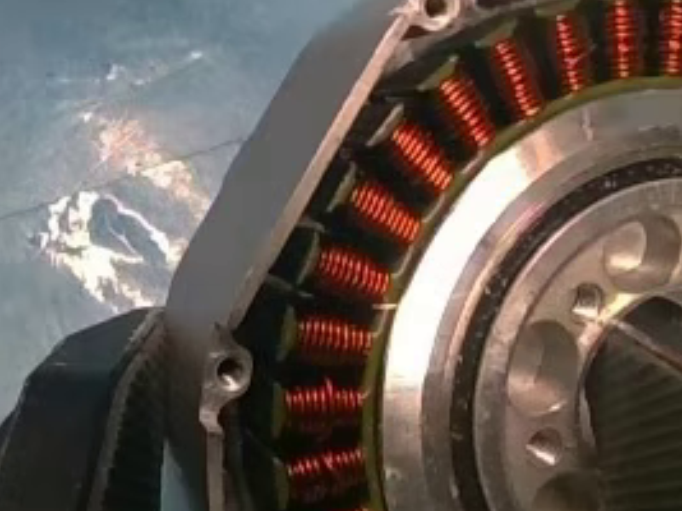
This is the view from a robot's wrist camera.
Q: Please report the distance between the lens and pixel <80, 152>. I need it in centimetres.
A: 14.8 cm
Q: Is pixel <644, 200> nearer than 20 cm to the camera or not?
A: yes
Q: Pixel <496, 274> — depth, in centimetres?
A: 10.0 cm
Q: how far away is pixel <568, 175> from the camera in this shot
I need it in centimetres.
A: 10.1 cm
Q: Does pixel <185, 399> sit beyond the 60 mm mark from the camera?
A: yes
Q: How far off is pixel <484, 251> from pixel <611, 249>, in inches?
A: 0.5 in
